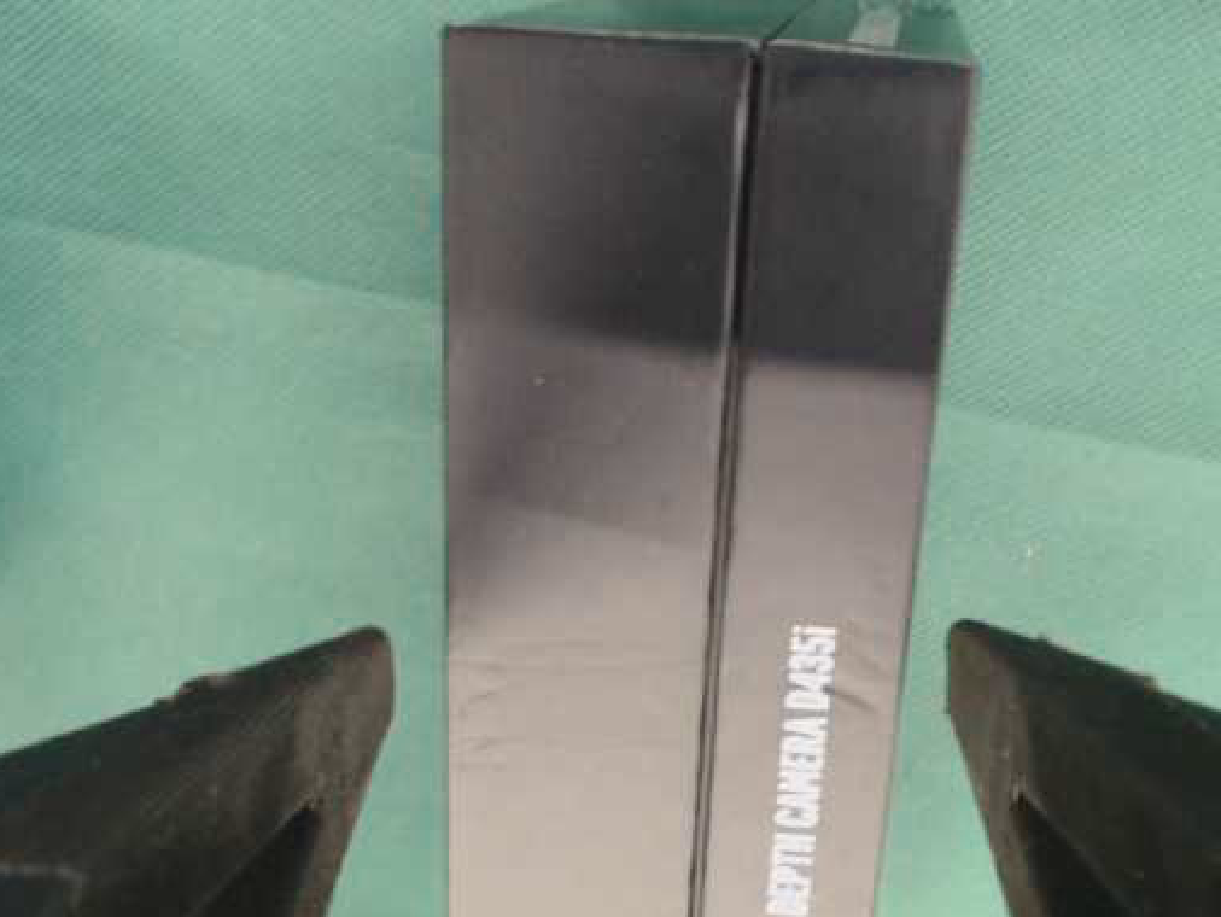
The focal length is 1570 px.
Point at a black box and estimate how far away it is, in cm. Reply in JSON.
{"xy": [693, 582], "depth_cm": 17.0}
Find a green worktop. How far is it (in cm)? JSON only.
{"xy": [1212, 290], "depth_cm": 23.8}
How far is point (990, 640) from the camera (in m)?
0.152
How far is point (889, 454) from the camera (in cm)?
16.3
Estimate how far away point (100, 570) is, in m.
0.279
